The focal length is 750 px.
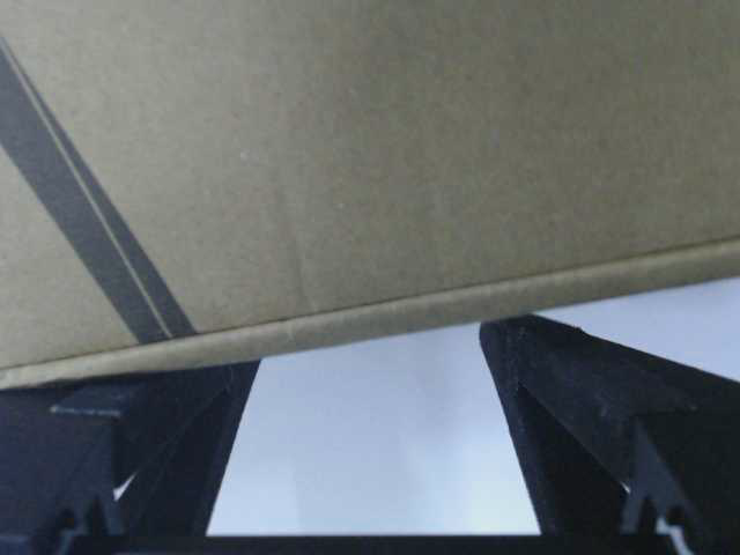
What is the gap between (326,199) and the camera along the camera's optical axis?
0.292ft

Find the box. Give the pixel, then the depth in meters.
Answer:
[370, 152], 0.087 meters

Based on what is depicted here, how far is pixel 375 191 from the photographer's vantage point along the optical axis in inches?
3.49

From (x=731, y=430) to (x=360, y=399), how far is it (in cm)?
18.1

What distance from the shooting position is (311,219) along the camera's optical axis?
90 millimetres

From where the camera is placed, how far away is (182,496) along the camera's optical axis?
128mm

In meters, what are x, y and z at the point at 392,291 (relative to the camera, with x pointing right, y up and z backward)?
(0.003, 0.000, -0.094)

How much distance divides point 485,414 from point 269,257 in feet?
0.608

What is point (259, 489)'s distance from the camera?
0.271 metres

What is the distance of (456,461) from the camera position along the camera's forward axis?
26.8 centimetres

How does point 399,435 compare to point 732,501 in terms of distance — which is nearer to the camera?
point 732,501

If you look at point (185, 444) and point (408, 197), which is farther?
point (185, 444)

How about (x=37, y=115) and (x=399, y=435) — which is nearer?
(x=37, y=115)

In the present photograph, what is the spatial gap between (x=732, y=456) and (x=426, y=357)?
176mm

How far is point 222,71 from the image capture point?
0.083 meters

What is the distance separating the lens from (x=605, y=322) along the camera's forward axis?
25.5 centimetres

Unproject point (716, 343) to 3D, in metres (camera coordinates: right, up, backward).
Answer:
(0.120, -0.019, -0.257)
